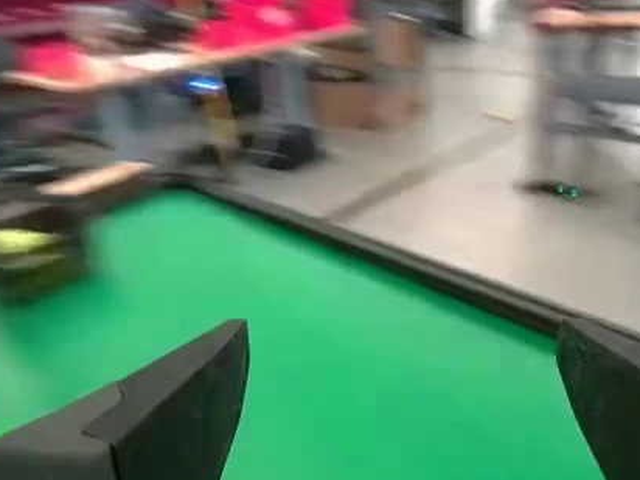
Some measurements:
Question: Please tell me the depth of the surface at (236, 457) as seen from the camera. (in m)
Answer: The depth is 0.283m.

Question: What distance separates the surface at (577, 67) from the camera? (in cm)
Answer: Maybe 216.6cm.

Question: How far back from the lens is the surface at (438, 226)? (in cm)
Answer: Around 232.3cm.

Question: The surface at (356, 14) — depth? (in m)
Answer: 2.857m from the camera.

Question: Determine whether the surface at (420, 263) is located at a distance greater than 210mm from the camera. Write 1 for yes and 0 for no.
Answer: 1

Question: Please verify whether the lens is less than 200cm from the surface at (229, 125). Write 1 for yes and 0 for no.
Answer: 0

